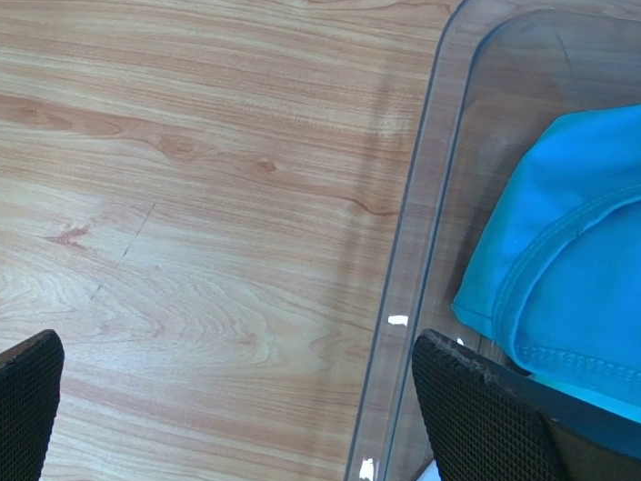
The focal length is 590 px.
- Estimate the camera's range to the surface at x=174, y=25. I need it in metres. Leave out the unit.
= 0.314
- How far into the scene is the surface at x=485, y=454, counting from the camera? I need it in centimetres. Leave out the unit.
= 11.0
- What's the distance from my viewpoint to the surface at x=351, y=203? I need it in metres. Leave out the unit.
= 0.304
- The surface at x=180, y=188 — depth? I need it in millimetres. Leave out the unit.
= 304
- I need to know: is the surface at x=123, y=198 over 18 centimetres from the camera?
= Yes.
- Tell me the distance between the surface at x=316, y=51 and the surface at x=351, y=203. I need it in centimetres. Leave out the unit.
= 8.2
